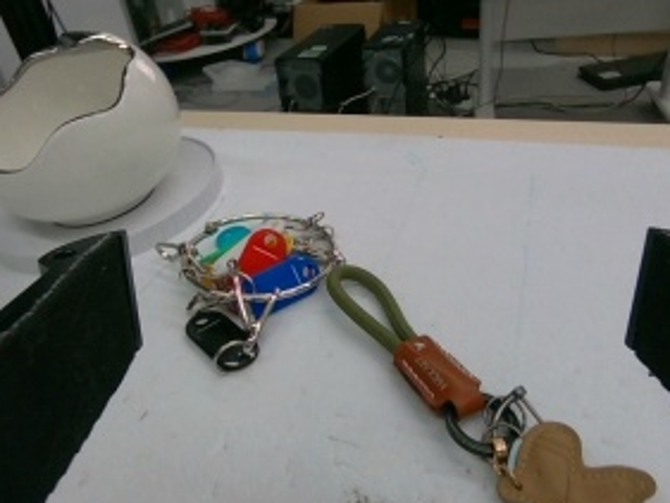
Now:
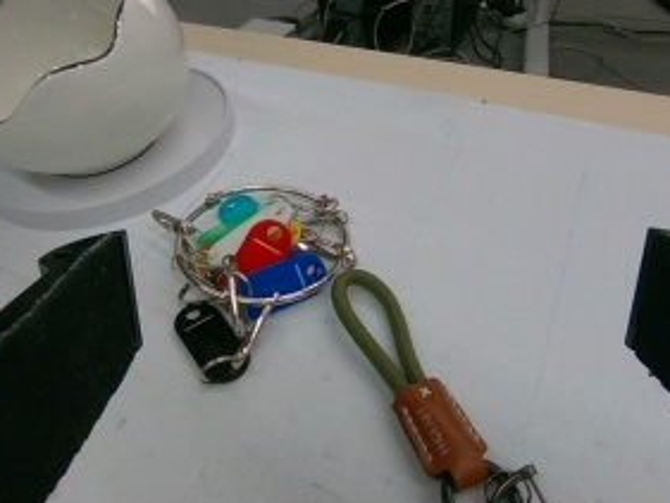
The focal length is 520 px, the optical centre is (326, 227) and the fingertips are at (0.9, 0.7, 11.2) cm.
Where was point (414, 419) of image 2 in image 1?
[413, 368]
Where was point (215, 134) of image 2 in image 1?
[206, 182]
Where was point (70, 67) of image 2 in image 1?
[83, 117]
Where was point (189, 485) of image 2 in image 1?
[213, 455]
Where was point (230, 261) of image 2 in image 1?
[233, 264]
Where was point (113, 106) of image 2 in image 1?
[119, 151]
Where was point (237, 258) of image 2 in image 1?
[239, 262]
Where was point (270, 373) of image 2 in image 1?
[279, 357]
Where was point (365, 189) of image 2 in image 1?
[346, 210]
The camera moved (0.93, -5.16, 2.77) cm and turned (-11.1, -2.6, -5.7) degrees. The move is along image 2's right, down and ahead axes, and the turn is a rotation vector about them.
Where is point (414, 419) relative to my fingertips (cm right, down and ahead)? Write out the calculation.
Same point in image 1: (413, 368)
Lens distortion: small
Without the rotation = (413, 368) rotated by (11.1, 2.6, 5.7) degrees = (425, 274)
Parallax in y = 274 - 419 = -145 px
Pixels from centre = 274 - 227 = 47 px
Depth = (focal length * move down - pixels from centre * move ahead) / parallax = (520 * (-5.16) - 47 * 2.77) / (-145) = (-2683.2 - 130.19) / (-145) = -2813.39 / (-145) = 19.4 cm
Right of the camera = (x - centre x) * depth / focal length = (414 - 326) * 19.4 / 520 = 3.3 cm
Down from the camera = (y - centre y) * depth / focal length = (419 - 227) * 19.4 / 520 = 7.2 cm
Offset = (right, down, depth) - fingertips = (3.3, 7.2, 19.4) - (0.9, 0.7, 11.2) = (2.4, 6.5, 8.2) cm
Is that point where the fingertips would close? no
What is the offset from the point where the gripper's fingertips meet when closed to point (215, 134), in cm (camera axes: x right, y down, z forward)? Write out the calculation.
Same point in image 1: (206, 182)
Lens distortion: small
Without the rotation = (206, 182) rotated by (11.1, 2.6, 5.7) degrees = (237, 67)
Parallax in y = 67 - 134 = -67 px
Pixels from centre = 67 - 227 = -160 px
Depth = (focal length * move down - pixels from centre * move ahead) / parallax = (520 * (-5.16) - (-160) * 2.77) / (-67) = (-2683.2 - (-443.2)) / (-67) = -2240 / (-67) = 33.4 cm
Right of the camera = (x - centre x) * depth / focal length = (215 - 326) * 33.4 / 520 = -7.1 cm
Down from the camera = (y - centre y) * depth / focal length = (134 - 227) * 33.4 / 520 = -6.0 cm
Offset = (right, down, depth) - fingertips = (-7.1, -6.0, 33.4) - (0.9, 0.7, 11.2) = (-8.0, -6.7, 22.2) cm
Is that point where the fingertips would close? no
